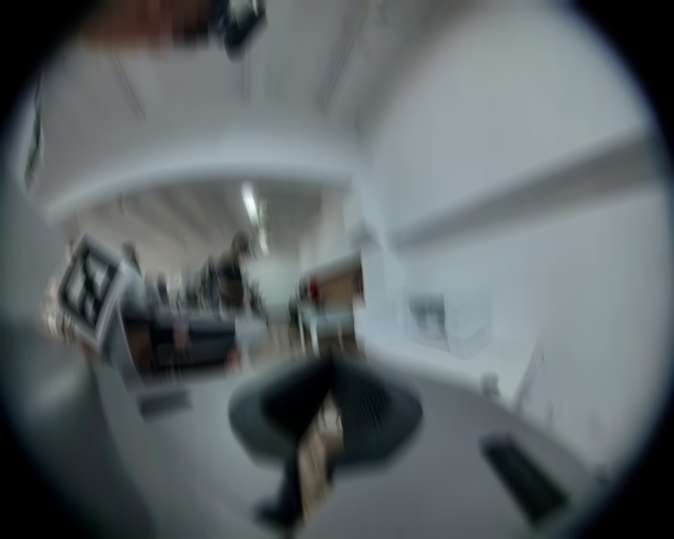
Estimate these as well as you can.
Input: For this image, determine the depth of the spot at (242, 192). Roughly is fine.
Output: Approximately 2.4 m.
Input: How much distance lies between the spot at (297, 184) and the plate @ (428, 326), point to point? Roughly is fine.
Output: Approximately 1.6 m.
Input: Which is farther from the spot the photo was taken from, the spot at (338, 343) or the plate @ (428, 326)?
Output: The spot at (338, 343).
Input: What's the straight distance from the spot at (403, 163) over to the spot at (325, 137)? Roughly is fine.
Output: Approximately 1.0 m.
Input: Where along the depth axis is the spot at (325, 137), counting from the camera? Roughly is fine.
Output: Approximately 1.4 m.
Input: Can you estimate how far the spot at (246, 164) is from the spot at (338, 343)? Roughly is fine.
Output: Approximately 2.9 m.
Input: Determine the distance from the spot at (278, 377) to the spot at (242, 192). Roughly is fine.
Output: Approximately 3.2 m.
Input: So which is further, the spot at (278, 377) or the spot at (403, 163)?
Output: The spot at (403, 163).
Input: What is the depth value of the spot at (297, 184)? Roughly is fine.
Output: Approximately 1.5 m.
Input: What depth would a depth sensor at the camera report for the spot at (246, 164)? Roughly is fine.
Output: Approximately 1.1 m.
